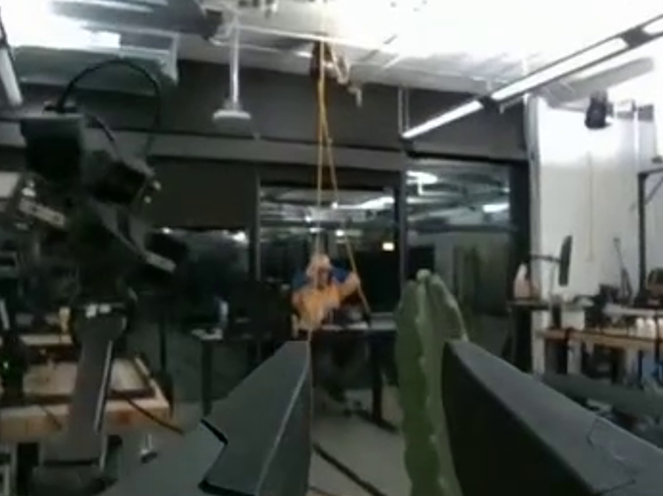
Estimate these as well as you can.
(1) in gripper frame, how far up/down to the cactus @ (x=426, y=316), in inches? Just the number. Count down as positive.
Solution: 6.2
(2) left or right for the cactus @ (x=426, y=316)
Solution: right
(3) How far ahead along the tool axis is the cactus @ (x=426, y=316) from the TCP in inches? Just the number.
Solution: 14.0
